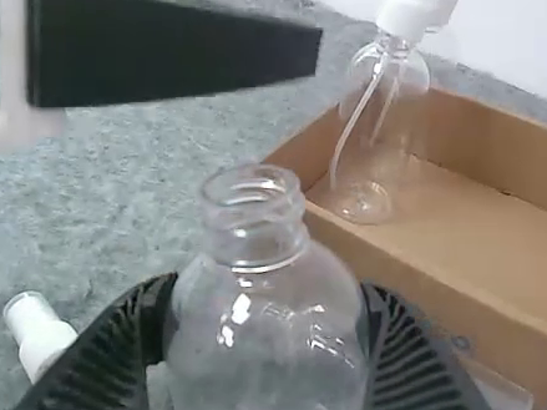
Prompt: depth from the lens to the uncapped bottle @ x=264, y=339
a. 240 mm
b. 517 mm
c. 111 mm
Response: c. 111 mm

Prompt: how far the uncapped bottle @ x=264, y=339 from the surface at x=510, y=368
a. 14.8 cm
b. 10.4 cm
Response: a. 14.8 cm

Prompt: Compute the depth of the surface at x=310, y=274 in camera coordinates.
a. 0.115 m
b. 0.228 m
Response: a. 0.115 m

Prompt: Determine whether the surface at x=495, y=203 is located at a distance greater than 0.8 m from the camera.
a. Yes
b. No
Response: b. No

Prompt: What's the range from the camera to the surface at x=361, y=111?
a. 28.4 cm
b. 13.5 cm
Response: a. 28.4 cm

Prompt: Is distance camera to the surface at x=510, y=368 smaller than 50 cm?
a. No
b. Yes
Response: b. Yes

